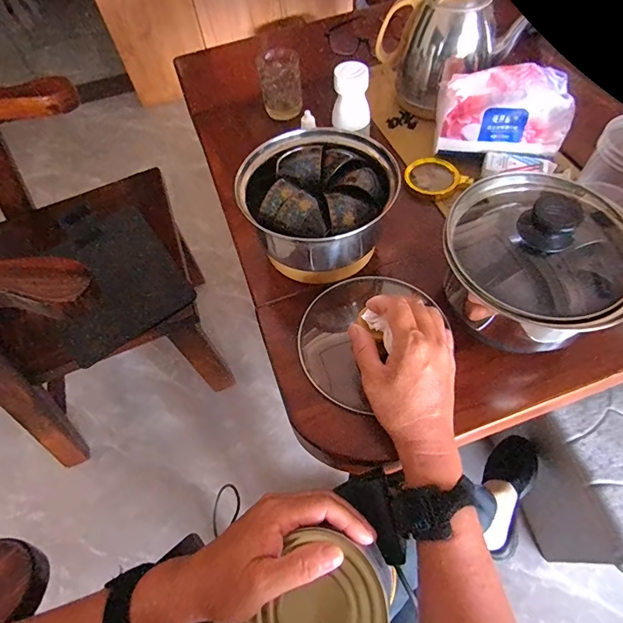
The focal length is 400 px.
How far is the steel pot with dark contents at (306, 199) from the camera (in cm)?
44.0
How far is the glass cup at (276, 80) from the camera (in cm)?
60.5
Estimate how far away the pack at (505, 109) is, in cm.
49.1
